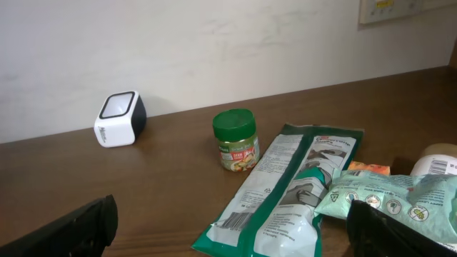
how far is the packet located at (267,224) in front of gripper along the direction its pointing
108 mm

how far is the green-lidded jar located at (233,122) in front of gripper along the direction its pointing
247 mm

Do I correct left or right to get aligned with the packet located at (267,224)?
Right

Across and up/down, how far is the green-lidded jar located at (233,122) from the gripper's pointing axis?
Right by 9 mm; down by 66 mm

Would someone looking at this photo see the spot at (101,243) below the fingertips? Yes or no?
Yes

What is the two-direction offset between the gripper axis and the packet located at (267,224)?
Right by 43 mm; down by 123 mm

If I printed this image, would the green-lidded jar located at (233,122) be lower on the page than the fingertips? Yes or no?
No

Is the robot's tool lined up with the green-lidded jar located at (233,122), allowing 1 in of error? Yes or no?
No

